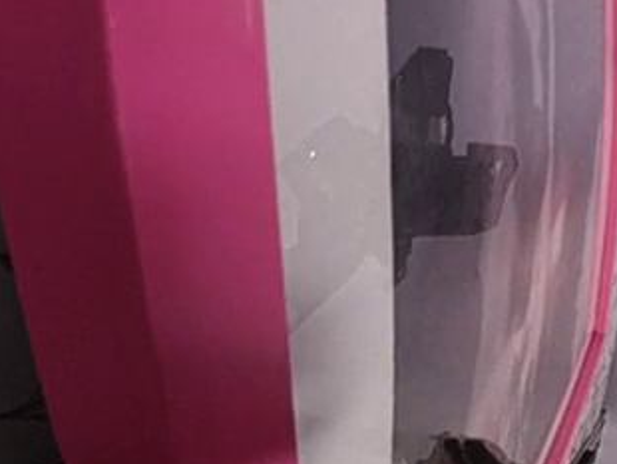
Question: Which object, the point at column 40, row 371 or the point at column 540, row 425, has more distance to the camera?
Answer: The point at column 540, row 425.

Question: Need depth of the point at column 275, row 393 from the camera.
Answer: About 8.2 cm.

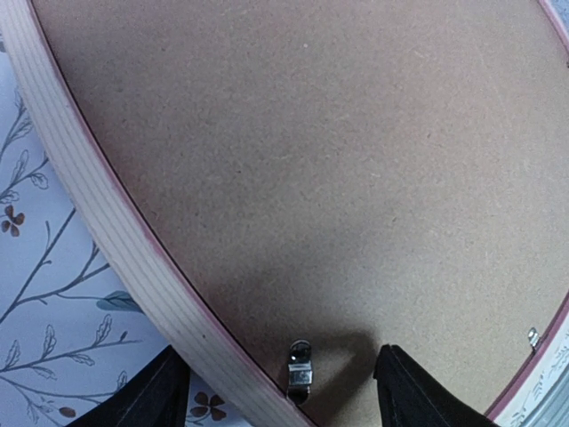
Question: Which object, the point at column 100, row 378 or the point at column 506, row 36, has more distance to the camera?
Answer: The point at column 506, row 36.

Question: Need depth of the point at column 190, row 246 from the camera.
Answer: About 8.8 cm.

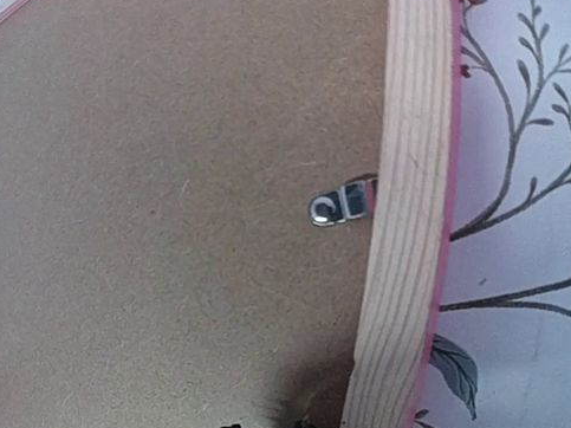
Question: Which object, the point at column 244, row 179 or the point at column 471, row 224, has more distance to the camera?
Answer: The point at column 244, row 179.

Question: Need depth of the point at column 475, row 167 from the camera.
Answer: About 9.0 cm.

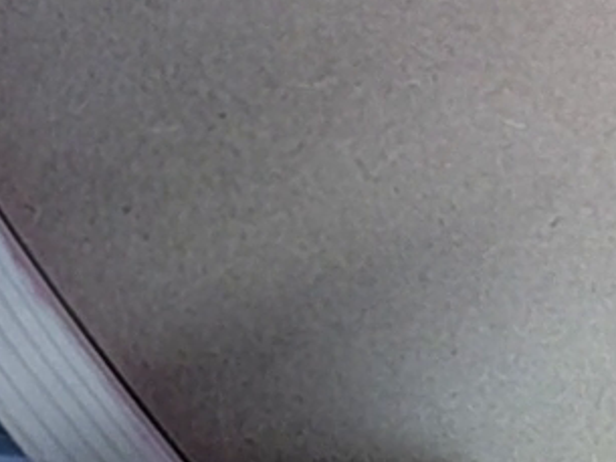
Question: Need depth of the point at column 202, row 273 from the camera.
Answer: About 9.3 cm.

